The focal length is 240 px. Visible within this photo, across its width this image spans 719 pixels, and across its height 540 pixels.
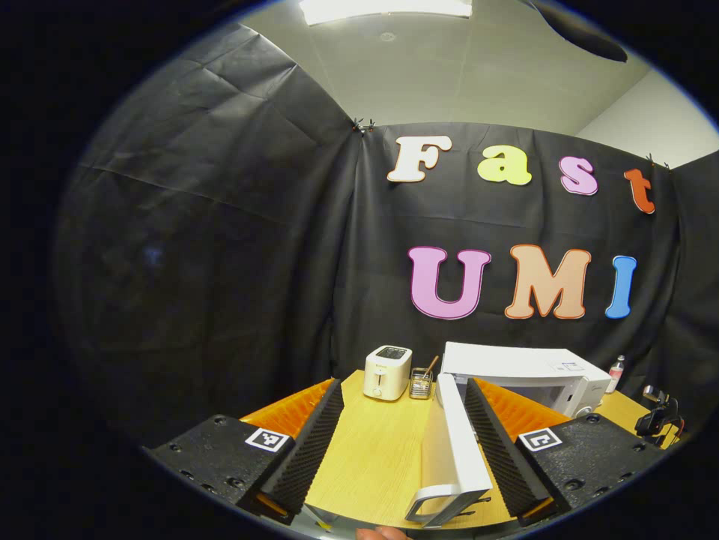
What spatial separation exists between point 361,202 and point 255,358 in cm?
78.8

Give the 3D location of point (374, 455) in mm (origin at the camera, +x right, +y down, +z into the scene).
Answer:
(4, 454, 372)

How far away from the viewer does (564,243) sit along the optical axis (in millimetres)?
631

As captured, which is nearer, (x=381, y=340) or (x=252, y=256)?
(x=252, y=256)

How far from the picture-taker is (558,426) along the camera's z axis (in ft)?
0.165

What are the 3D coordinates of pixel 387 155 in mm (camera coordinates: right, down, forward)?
(108, -603, 996)

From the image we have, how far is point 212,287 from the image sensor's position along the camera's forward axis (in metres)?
0.514

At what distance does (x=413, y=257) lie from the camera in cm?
87.2

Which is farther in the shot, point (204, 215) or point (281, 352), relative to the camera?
point (281, 352)

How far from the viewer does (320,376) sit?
2.912 feet

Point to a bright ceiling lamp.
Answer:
(386, 7)

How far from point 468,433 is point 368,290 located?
2.428ft

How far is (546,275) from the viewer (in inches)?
25.48

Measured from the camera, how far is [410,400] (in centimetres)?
64.1

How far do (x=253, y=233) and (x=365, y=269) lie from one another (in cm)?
46.9

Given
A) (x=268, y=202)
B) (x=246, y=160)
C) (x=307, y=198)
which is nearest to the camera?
(x=246, y=160)

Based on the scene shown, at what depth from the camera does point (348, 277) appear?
0.964 m

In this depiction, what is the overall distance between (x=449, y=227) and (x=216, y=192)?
77.2cm
